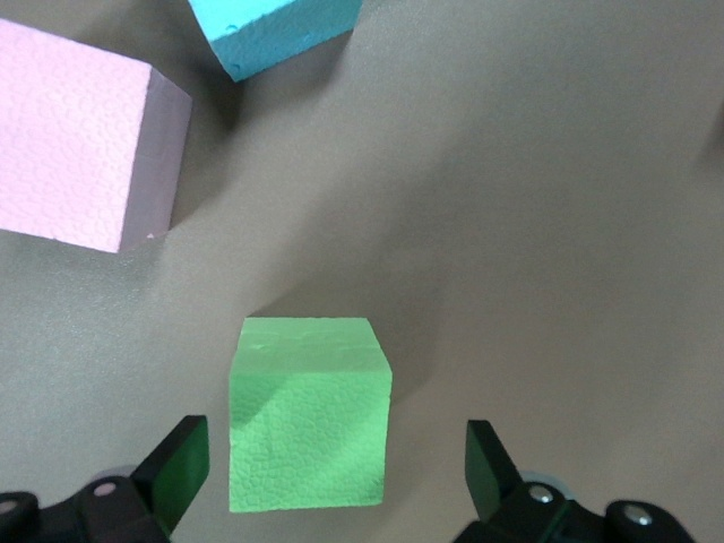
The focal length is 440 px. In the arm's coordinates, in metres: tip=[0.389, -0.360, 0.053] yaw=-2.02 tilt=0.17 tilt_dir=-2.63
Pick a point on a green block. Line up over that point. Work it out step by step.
Green block: at (308, 413)
Spot straight below the gripper: (337, 442)
Gap right in the image ≈ -0.011 m
Gap up in the image ≈ 0.015 m
Image right, in the arm's axes = (cos(yaw), sin(yaw)) = (cos(-2.02), sin(-2.02)) = (-0.434, -0.901)
Image up, in the arm's axes = (-sin(yaw), cos(yaw)) = (0.901, -0.434)
Move = gap right * image right + gap up * image up = -0.011 * (-0.434, -0.901) + 0.015 * (0.901, -0.434) = (0.018, 0.003) m
New position = tip + move = (0.389, -0.360) + (0.018, 0.003) = (0.407, -0.357) m
Distance to move = sqrt(0.018^2 + 0.003^2) = 0.018 m
Already lined up (within 0.02 m)? 0.018 < 0.02, so yes
